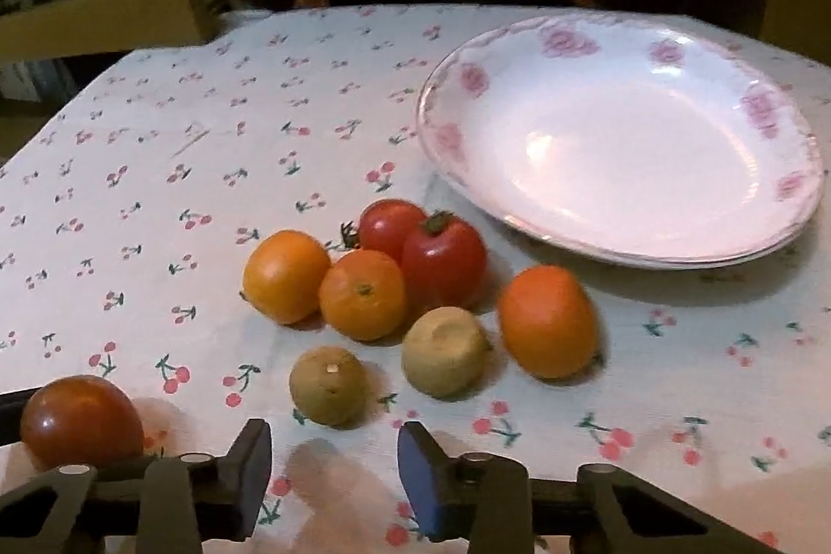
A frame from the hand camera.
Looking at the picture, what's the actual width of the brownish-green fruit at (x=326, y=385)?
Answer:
2.6 cm
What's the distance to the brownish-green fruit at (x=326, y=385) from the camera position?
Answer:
17.0 cm
